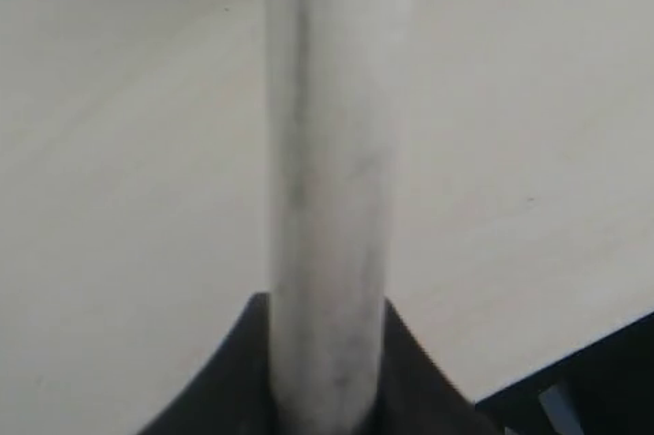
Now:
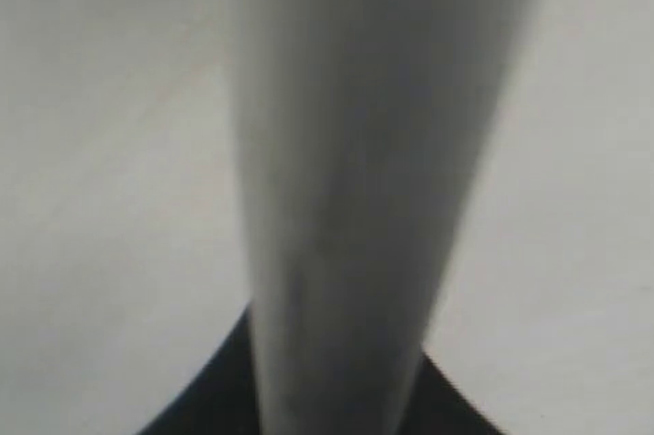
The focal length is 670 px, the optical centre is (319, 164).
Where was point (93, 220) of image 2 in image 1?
[85, 152]
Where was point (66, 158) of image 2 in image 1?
[71, 93]
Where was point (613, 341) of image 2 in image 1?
[511, 248]
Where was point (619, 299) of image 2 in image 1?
[513, 207]
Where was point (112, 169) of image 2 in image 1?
[111, 102]
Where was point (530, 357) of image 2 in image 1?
[448, 269]
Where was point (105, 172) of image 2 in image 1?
[104, 105]
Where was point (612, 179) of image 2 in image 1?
[504, 100]
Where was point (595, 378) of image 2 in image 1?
[499, 286]
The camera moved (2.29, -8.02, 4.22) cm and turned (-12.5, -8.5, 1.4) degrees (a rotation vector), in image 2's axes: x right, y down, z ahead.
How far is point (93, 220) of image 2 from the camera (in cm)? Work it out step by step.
In image 1: (85, 152)
Lens distortion: small
Corrected for the turn = (85, 152) rotated by (12.5, 8.5, -1.4) degrees = (185, 11)
Disparity in y = 11 - 220 = -209 px
Pixels from centre = 11 - 164 = -153 px
Depth = (focal length * move down - pixels from centre * move ahead) / disparity = (670 * (-8.02) - (-153) * 4.22) / (-209) = (-5373.4 - (-645.66)) / (-209) = -4727.74 / (-209) = 22.6 cm
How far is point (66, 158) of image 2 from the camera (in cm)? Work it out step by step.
In image 1: (71, 93)
Lens distortion: small
Corrected for the turn = (71, 93) rotated by (12.5, 8.5, -1.4) degrees = (167, -49)
Disparity in y = -49 - 158 = -207 px
Pixels from centre = -49 - 164 = -213 px
Depth = (focal length * move down - pixels from centre * move ahead) / disparity = (670 * (-8.02) - (-213) * 4.22) / (-207) = (-5373.4 - (-898.86)) / (-207) = -4474.54 / (-207) = 21.6 cm
